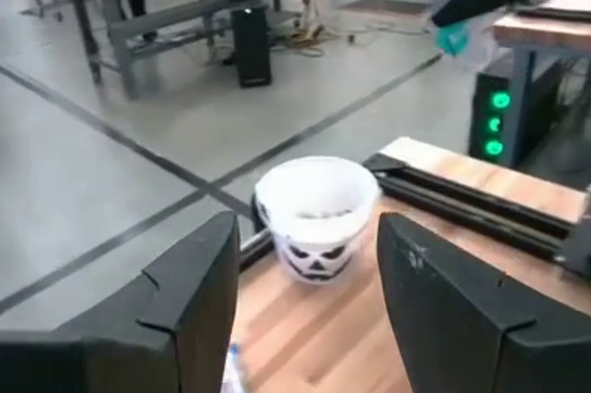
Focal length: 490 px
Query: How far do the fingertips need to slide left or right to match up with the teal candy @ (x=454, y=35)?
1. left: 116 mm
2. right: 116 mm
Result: 2
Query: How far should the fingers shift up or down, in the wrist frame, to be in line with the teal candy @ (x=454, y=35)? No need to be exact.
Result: Up: 18 mm.
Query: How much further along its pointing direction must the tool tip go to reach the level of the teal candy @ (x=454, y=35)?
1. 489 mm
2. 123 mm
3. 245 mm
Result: 3
